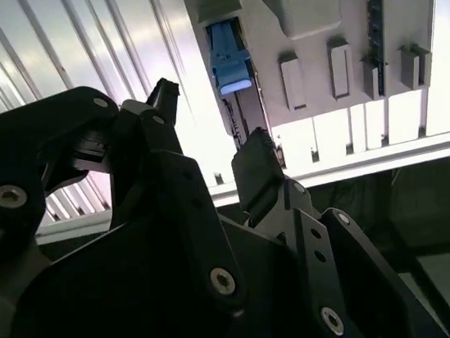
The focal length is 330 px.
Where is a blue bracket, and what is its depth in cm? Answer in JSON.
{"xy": [231, 75], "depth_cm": 17.1}
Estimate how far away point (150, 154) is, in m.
0.093
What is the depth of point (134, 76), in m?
0.343
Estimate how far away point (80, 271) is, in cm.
6.1
